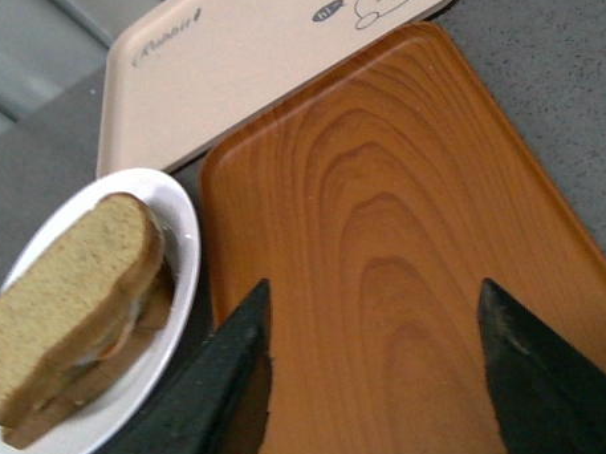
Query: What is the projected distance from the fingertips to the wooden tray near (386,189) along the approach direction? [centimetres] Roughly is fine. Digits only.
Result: 21
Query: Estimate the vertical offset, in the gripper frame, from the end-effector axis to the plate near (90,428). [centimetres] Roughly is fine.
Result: down 24
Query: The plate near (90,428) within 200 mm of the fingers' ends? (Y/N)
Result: N
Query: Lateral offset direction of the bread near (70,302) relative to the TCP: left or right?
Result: left
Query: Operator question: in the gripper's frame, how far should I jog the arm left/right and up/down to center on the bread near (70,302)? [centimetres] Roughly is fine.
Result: left 17 / down 17
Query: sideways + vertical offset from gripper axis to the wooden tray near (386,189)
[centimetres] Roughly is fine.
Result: right 3 / down 11
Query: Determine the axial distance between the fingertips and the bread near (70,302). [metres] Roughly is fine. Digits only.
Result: 0.17
